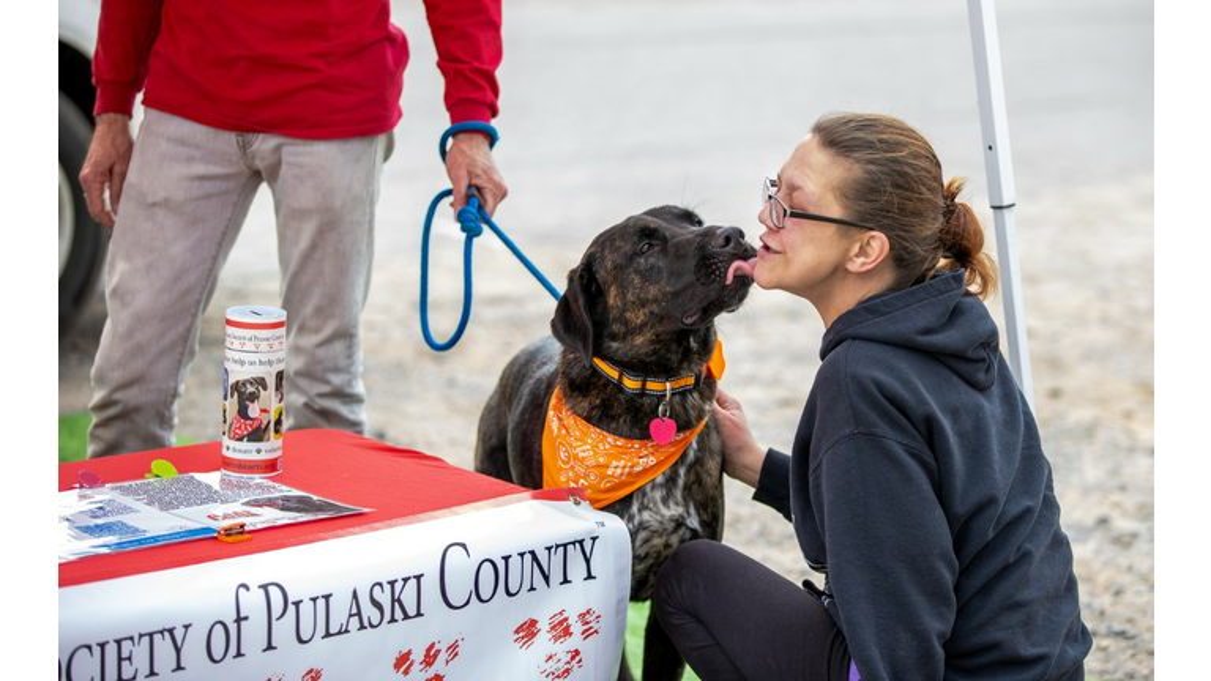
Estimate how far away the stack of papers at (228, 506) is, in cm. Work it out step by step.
Edges: (58, 558), (365, 508)
Physical span: about 34.5 cm
Apparent span = sqrt((365 - 58)^2 + (558 - 508)^2) = 311 px
Focal length: about 3290 px
Depth = focal length * physical span / apparent span = 3290 * 34.5 / 311 = 365.0 cm
